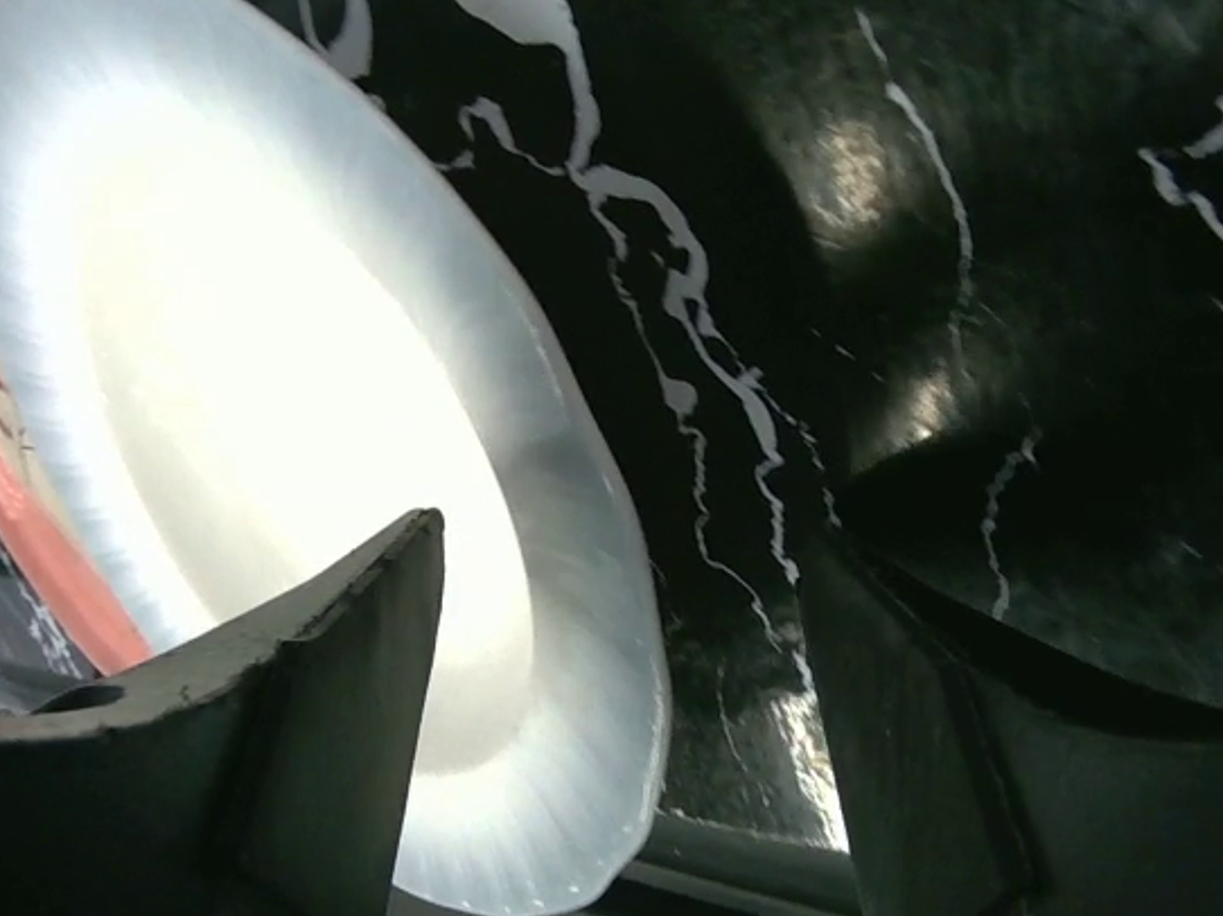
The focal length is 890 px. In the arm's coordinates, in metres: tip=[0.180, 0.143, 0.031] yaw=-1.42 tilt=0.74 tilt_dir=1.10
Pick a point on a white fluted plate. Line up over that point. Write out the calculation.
White fluted plate: at (231, 391)
Going straight down, the gripper lands at: (614, 535)
Offset right in the picture ~ -0.114 m
Offset up in the picture ~ -0.003 m
Picture right, in the arm's axes = (cos(yaw), sin(yaw)) = (cos(-1.42), sin(-1.42)) = (0.150, -0.989)
Picture up, in the arm's axes = (-sin(yaw), cos(yaw)) = (0.989, 0.150)
Move = offset right * picture right + offset up * picture up = -0.114 * (0.150, -0.989) + (-0.003) * (0.989, 0.150) = (-0.020, 0.112) m
Target = tip + move = (0.180, 0.143) + (-0.020, 0.112) = (0.160, 0.255) m
Distance to move = sqrt((-0.020)**2 + 0.112**2) = 0.114 m
Lined up already (within 0.02 m)? 0.114 >= 0.02, so no
